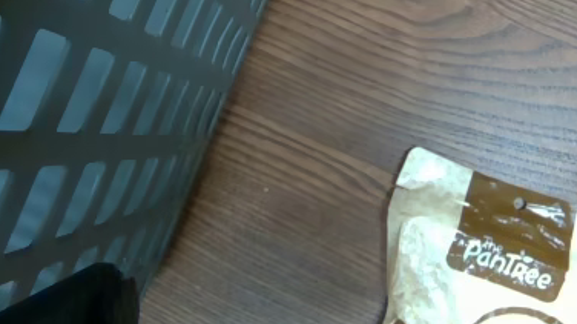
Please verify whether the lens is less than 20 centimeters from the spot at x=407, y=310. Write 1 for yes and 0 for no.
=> 0
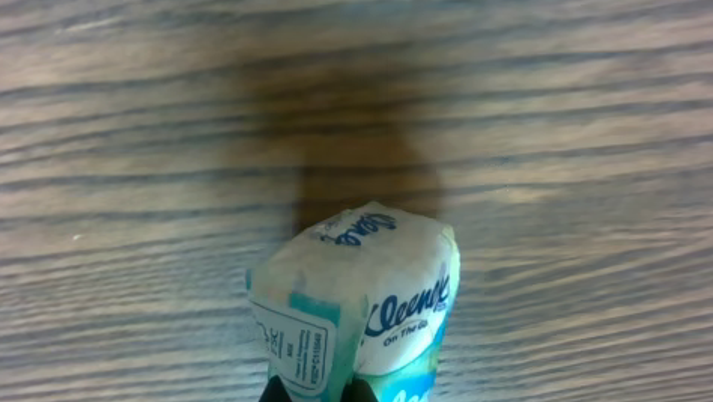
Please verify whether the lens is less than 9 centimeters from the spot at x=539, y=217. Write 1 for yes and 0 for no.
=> 0
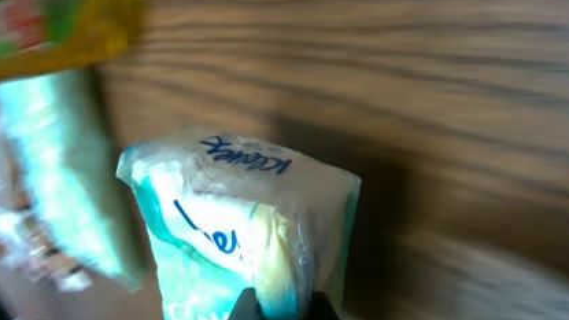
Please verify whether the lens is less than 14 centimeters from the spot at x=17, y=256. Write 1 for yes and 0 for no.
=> 0
